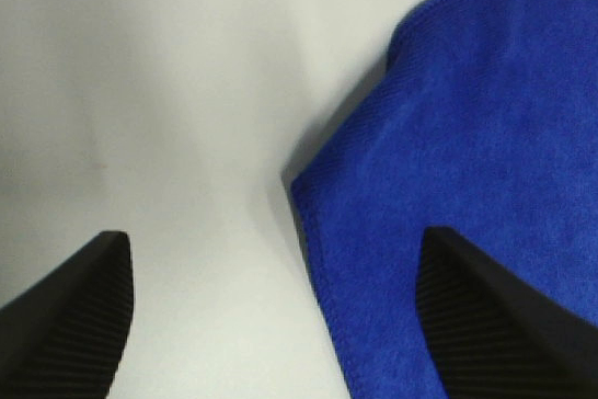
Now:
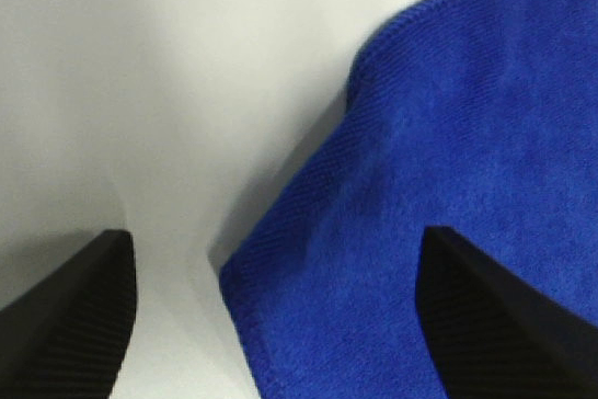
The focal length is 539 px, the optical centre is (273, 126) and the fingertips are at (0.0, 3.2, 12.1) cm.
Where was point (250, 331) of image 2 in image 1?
[312, 231]
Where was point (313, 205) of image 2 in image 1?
[364, 136]
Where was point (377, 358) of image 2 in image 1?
[402, 271]
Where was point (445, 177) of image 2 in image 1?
[459, 130]
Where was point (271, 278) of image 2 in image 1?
[330, 190]
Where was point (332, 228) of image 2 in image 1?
[375, 159]
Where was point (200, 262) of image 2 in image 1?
[274, 180]
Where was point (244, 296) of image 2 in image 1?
[311, 201]
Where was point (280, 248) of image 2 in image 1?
[338, 167]
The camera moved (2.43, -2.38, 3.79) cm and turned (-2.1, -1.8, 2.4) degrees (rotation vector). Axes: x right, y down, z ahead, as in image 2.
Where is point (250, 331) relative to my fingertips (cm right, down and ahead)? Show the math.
Same point in image 1: (312, 231)
Lens distortion: small
Without the rotation = (312, 231) rotated by (2.1, 1.8, -2.4) degrees = (333, 209)
Disparity in y = 209 − 331 = -122 px
Pixels from centre = 209 − 126 = 83 px
Depth = (focal length × move down − pixels from centre × move ahead) ÷ disparity = (539 × (-2.38) − 83 × 3.79) ÷ (-122) = (-1282.82 − 314.57) ÷ (-122) = -1597.39 ÷ (-122) = 13.1 cm
Right of the camera = (x − centre x) × depth ÷ focal length = (250 − 273) × 13.1 ÷ 539 = -0.6 cm
Down from the camera = (y − centre y) × depth ÷ focal length = (331 − 126) × 13.1 ÷ 539 = 5.0 cm
Offset = (right, down, depth) − fingertips = (-0.6, 5.0, 13.1) − (0.0, 3.2, 12.1) = (-0.6, 1.8, 1.0) cm
Between the fingers? no
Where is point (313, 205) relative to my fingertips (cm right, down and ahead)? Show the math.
Same point in image 1: (364, 136)
Lens distortion: small
Without the rotation = (364, 136) rotated by (2.1, 1.8, -2.4) degrees = (381, 112)
Disparity in y = 112 − 205 = -93 px
Pixels from centre = 112 − 126 = -14 px
Depth = (focal length × move down − pixels from centre × move ahead) ÷ disparity = (539 × (-2.38) − (-14) × 3.79) ÷ (-93) = (-1282.82 − (-53.06)) ÷ (-93) = -1229.76 ÷ (-93) = 13.2 cm
Right of the camera = (x − centre x) × depth ÷ focal length = (313 − 273) × 13.2 ÷ 539 = 1.0 cm
Down from the camera = (y − centre y) × depth ÷ focal length = (205 − 126) × 13.2 ÷ 539 = 1.9 cm
Offset = (right, down, depth) − fingertips = (1.0, 1.9, 13.2) − (0.0, 3.2, 12.1) = (1.0, -1.3, 1.1) cm
Between the fingers? maybe
